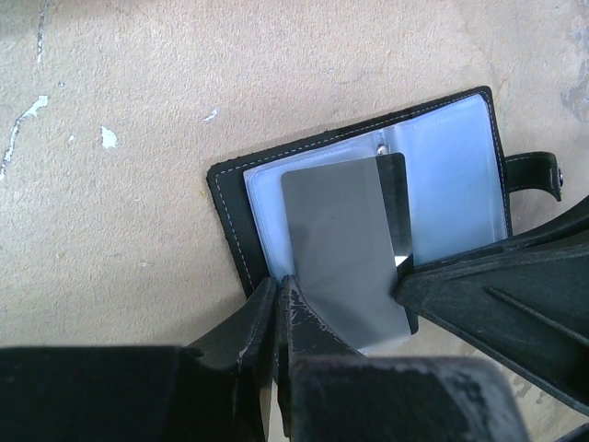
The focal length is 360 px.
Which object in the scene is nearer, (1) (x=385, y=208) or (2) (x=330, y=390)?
(2) (x=330, y=390)

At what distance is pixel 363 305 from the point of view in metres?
0.163

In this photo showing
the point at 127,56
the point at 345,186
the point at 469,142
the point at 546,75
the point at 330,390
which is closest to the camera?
the point at 330,390

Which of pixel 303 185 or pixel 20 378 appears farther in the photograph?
pixel 303 185

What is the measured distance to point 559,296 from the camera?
13.6 centimetres

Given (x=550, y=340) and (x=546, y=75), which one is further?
(x=546, y=75)

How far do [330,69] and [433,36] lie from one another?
2.43 inches

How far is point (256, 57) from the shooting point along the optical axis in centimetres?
14.0

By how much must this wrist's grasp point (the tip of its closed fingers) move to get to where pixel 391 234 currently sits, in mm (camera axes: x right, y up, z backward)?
(50, 20, -14)

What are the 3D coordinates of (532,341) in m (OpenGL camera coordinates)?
(0.093, -0.046, -0.141)

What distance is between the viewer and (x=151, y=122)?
0.128 metres

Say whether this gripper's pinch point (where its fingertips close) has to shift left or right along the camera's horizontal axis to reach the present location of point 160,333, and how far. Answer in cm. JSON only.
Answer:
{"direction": "left", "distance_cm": 4.6}

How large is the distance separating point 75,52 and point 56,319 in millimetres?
90

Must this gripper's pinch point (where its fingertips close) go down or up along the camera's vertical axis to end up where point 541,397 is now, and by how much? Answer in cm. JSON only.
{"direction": "down", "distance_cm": 10.0}

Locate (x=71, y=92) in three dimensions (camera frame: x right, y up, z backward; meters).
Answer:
(-0.075, 0.043, -0.117)

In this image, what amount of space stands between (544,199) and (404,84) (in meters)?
0.129

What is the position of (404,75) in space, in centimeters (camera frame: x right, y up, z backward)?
(5.0, 7.1, -17.0)

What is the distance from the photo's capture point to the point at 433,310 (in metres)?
0.153

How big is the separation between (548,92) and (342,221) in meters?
0.166

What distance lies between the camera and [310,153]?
0.486 feet

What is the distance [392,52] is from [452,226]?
0.291 ft

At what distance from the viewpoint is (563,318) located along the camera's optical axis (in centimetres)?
13.5

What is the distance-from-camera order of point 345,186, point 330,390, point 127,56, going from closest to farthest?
point 330,390
point 127,56
point 345,186

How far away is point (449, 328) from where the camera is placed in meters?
0.150

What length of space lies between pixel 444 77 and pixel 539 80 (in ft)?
0.249

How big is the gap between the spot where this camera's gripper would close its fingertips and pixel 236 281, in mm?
18

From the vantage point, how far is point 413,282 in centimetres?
15.6
